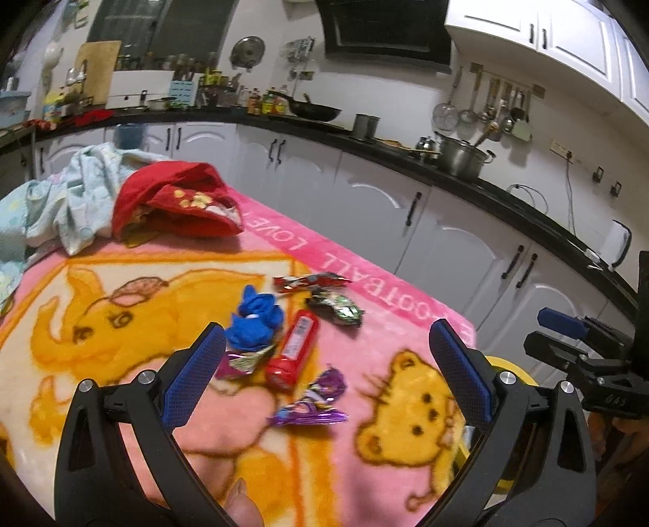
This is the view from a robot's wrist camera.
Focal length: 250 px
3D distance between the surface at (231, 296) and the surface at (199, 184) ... 8 inches
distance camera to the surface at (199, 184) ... 15 inches
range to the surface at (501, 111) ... 34 inches
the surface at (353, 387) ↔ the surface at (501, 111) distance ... 54 inches
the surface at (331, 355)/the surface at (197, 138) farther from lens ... the surface at (197, 138)
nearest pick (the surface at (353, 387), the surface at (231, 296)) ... the surface at (353, 387)
